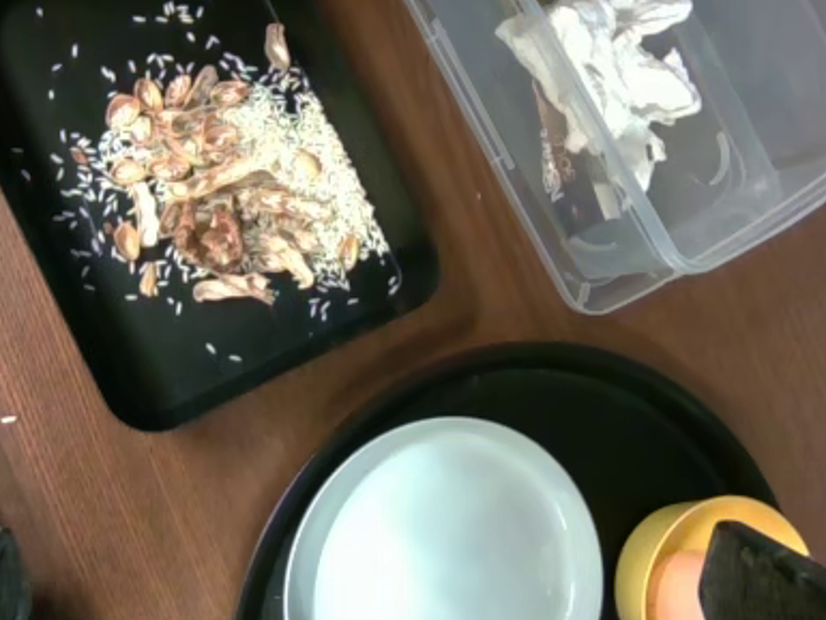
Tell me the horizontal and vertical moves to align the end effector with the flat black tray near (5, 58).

0.195m to the left, then 0.034m up

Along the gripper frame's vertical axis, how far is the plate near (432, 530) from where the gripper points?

0.213m down

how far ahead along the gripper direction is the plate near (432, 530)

0.234m

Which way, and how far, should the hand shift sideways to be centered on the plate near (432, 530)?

0.035m to the right

